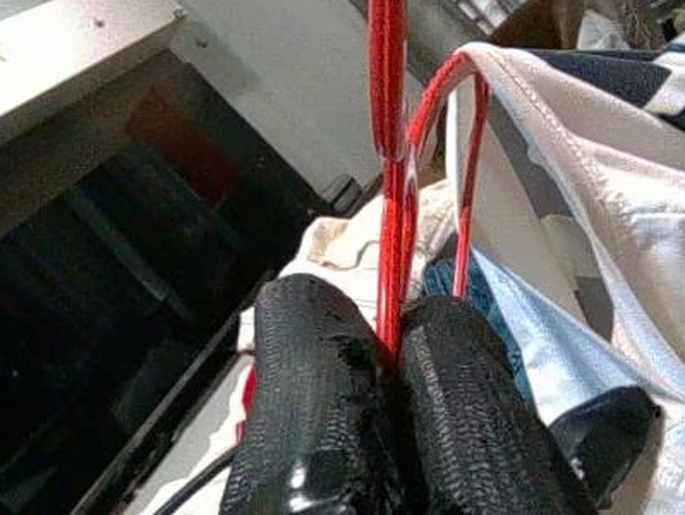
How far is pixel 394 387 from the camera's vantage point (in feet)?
0.247

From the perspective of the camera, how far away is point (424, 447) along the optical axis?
2.62 inches

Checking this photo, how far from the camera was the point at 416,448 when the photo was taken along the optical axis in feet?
0.221

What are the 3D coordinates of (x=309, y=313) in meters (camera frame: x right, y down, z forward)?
(-0.004, 0.006, 0.079)

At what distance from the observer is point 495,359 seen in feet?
0.247

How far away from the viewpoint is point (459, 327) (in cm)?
8.0

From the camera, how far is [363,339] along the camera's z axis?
76mm

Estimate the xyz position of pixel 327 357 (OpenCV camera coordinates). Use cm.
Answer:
(-0.2, 1.0, 7.1)

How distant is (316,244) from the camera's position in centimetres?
85.0

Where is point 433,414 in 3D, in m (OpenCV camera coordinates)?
(0.009, 0.015, 0.068)

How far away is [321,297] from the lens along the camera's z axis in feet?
0.268

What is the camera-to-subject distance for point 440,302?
0.281 feet
